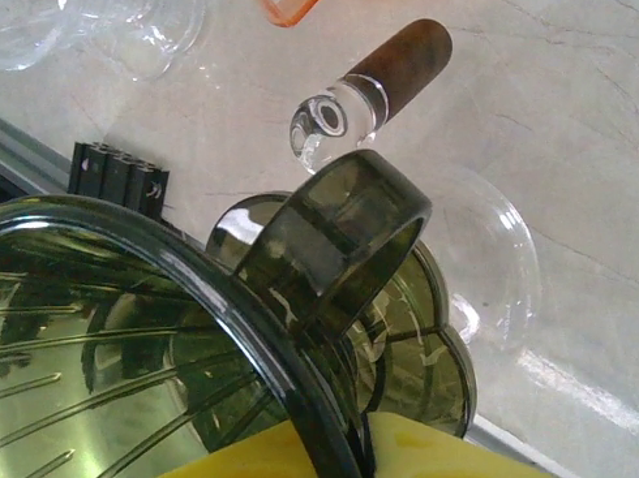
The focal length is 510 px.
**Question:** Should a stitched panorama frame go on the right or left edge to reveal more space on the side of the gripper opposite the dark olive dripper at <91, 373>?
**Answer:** right

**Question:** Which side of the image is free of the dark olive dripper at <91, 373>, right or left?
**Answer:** right

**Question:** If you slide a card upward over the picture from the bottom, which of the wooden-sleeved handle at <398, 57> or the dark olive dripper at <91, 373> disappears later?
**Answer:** the wooden-sleeved handle

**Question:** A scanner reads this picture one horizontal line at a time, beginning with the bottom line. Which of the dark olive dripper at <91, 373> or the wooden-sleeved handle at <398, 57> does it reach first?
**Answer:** the dark olive dripper

